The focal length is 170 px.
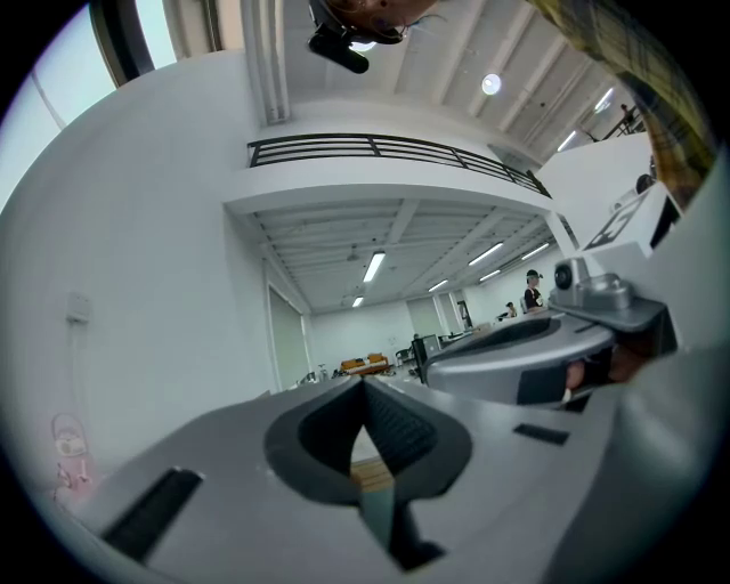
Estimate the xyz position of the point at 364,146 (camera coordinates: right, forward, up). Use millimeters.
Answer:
(23, 1884, 1909)

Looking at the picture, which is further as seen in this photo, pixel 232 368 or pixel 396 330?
pixel 396 330

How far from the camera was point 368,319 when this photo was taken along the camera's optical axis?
5983 millimetres

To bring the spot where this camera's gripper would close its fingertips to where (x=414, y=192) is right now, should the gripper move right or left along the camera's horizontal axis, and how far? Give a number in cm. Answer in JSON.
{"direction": "right", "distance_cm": 54.5}

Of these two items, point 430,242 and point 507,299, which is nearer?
point 430,242

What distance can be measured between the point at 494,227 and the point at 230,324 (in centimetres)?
469.4

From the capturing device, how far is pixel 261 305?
2018mm

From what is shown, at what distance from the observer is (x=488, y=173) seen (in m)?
2.143

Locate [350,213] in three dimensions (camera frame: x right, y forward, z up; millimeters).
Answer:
(-162, 2207, 1036)

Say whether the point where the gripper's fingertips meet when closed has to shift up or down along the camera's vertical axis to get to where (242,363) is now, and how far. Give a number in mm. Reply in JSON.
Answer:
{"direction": "down", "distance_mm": 571}

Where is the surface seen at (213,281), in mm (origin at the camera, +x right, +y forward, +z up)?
(-1109, 1043, 67)

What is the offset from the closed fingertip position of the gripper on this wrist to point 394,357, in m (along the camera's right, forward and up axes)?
(1.068, 5.499, -2.267)

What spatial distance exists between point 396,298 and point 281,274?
4305 millimetres

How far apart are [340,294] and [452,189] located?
4113 millimetres

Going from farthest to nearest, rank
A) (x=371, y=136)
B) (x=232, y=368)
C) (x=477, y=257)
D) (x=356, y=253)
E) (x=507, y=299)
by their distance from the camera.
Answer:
(x=507, y=299)
(x=477, y=257)
(x=356, y=253)
(x=371, y=136)
(x=232, y=368)

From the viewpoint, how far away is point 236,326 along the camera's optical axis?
4.210 ft

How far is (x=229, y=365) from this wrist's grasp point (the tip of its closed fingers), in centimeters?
144.8

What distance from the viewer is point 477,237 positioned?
332.5cm

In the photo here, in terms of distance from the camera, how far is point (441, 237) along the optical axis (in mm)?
3241

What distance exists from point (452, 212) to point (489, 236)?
5.709 feet

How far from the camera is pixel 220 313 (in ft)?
3.518

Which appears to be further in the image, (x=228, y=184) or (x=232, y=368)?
(x=228, y=184)

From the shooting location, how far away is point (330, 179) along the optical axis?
1399 mm

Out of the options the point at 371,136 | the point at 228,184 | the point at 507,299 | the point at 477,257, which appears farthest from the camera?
the point at 507,299

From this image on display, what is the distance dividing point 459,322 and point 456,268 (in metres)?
2.147

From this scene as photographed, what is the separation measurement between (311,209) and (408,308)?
5164 mm

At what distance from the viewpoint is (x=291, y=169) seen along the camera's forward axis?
1.380m
